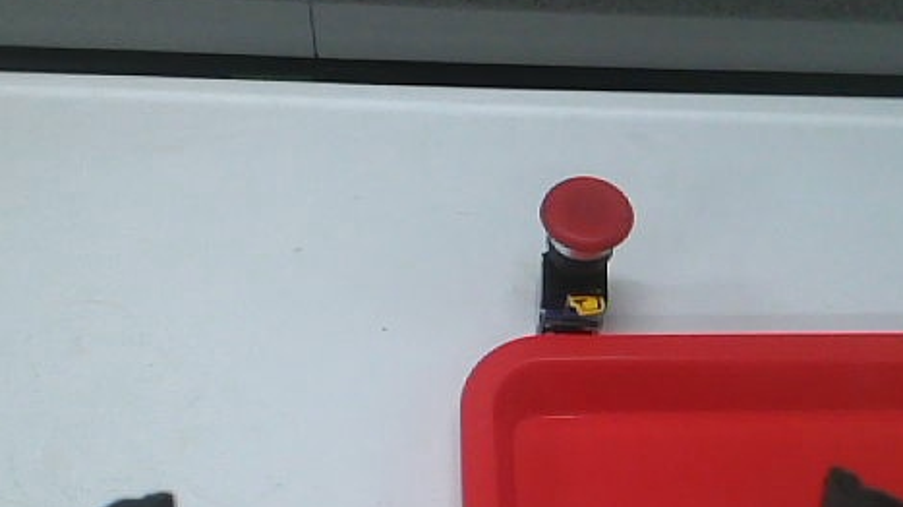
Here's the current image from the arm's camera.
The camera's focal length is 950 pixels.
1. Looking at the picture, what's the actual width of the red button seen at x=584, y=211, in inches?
1.5 in, roughly.
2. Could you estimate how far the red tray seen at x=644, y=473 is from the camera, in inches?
The depth is 16.2 in.
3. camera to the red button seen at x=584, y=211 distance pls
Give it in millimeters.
The depth is 394 mm.
